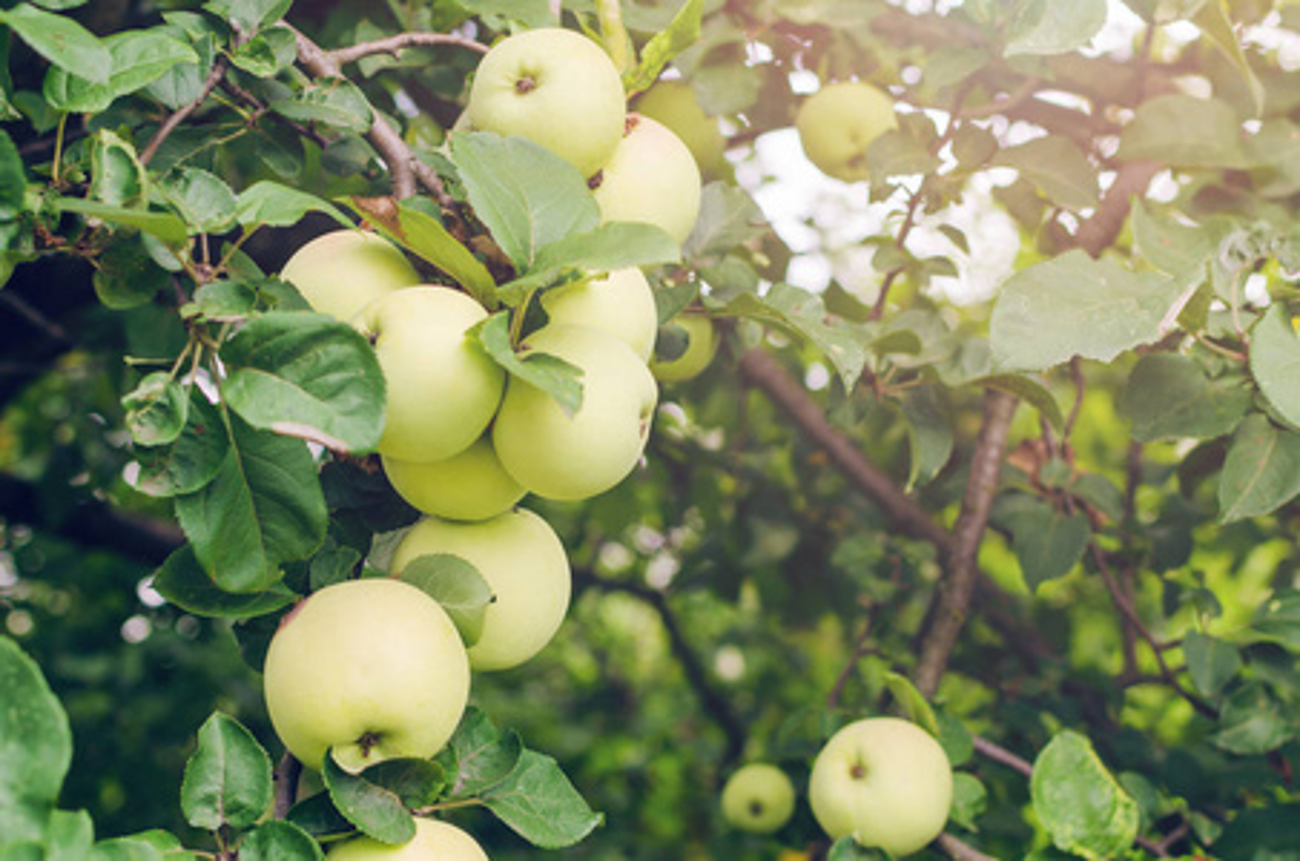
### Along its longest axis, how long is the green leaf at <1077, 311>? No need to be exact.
8 centimetres

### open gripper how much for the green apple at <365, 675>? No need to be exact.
6 centimetres

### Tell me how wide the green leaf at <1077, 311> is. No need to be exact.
4 centimetres

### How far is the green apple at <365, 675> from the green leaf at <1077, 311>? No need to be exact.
33 centimetres

